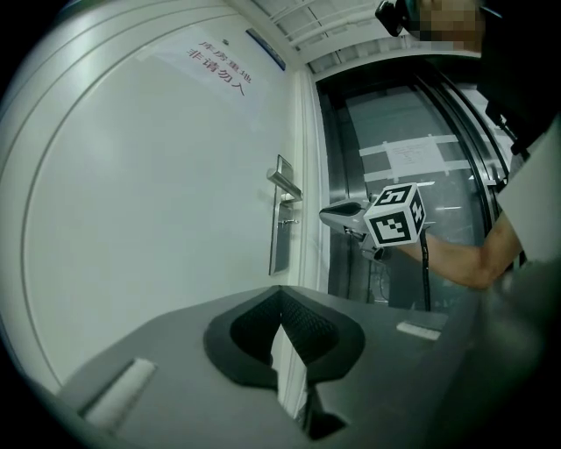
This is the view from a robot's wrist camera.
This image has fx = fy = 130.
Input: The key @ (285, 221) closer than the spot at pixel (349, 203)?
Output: No
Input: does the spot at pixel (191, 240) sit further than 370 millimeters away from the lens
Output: No
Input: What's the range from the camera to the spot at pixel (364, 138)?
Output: It's about 672 millimeters away.
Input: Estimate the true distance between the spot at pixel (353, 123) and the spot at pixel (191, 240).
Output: About 1111 millimeters apart.
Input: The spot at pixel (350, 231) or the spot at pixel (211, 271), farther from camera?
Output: It's the spot at pixel (350, 231).
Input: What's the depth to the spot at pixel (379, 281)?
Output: 529 millimeters from the camera.
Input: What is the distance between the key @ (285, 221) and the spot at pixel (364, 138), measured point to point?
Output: I'd say 808 millimeters.
